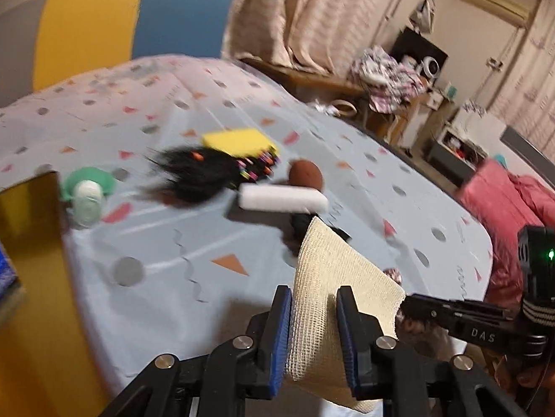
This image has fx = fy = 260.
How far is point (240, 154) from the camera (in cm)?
32.9
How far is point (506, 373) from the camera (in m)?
0.15
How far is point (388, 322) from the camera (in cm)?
15.0
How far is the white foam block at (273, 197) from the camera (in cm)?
28.8
